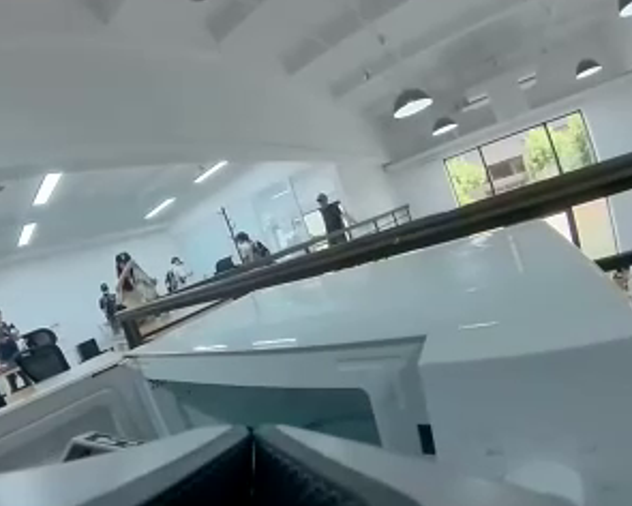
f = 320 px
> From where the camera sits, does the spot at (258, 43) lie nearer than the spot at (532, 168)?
Yes
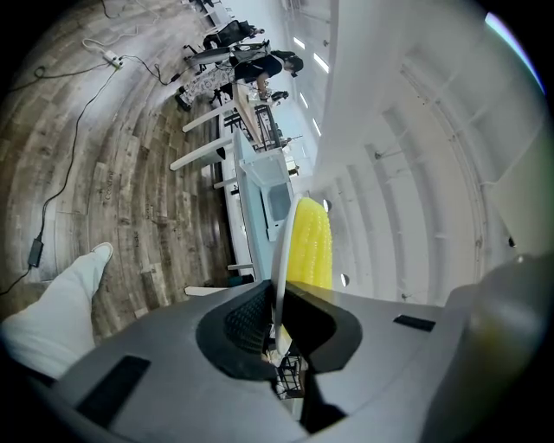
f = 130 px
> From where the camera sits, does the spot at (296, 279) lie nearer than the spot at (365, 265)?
Yes
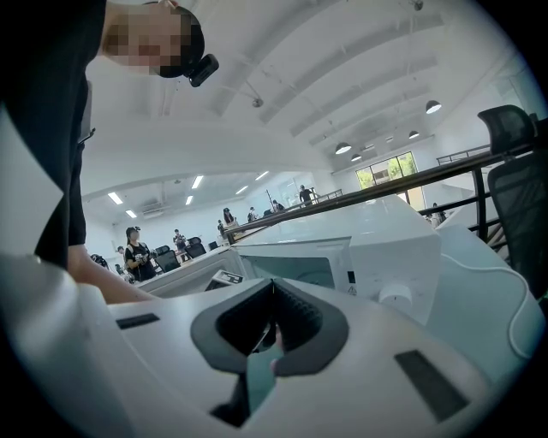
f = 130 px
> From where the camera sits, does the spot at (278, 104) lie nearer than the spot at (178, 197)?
Yes
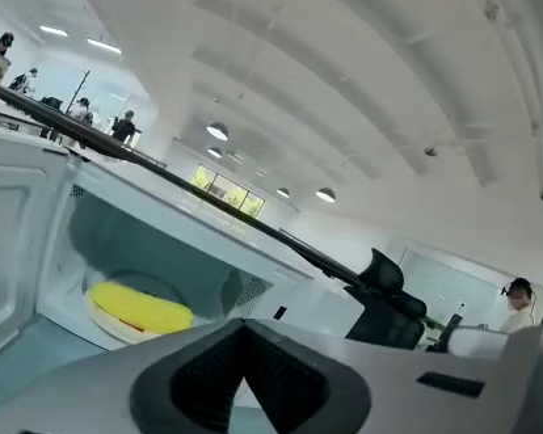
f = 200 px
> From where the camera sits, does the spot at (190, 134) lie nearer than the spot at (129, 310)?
No
